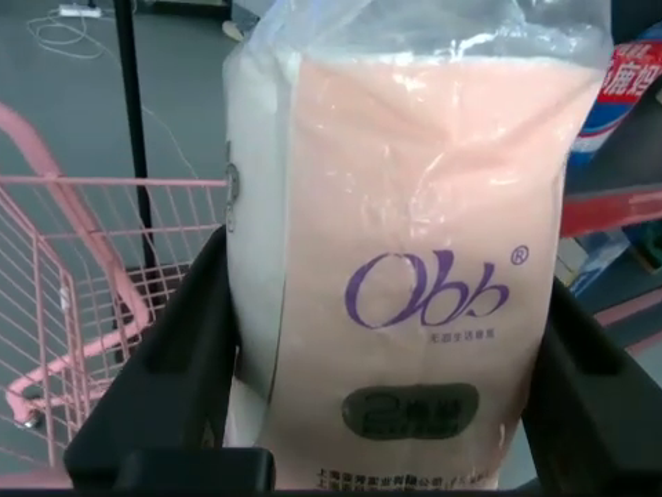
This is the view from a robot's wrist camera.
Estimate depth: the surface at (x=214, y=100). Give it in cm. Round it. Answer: 199 cm
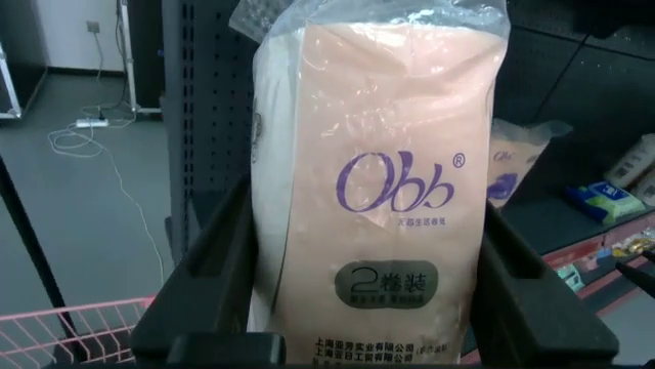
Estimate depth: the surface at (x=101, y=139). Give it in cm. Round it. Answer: 208 cm
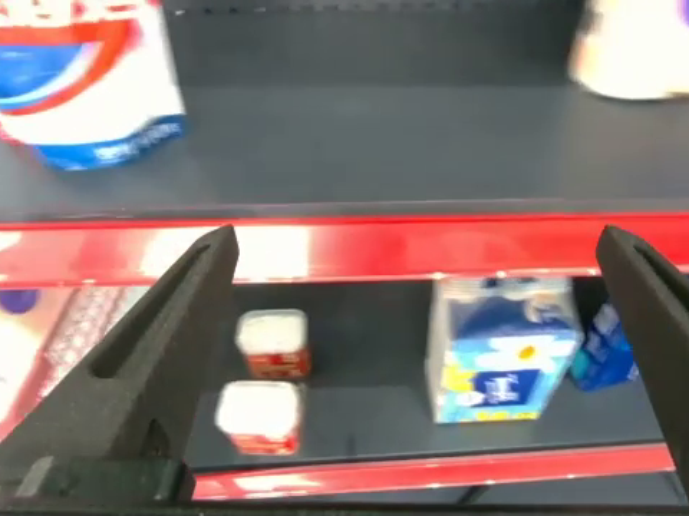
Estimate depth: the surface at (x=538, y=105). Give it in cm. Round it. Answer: 35 cm
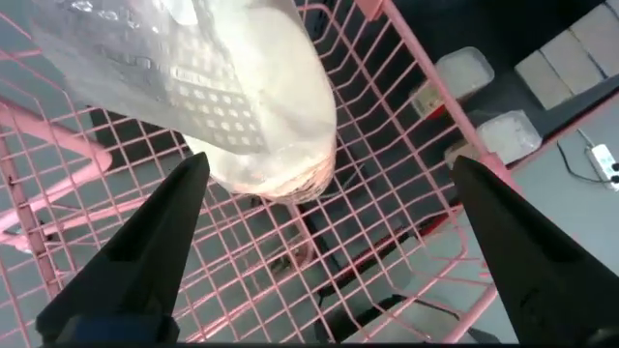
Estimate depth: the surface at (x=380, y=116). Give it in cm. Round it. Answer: 48 cm
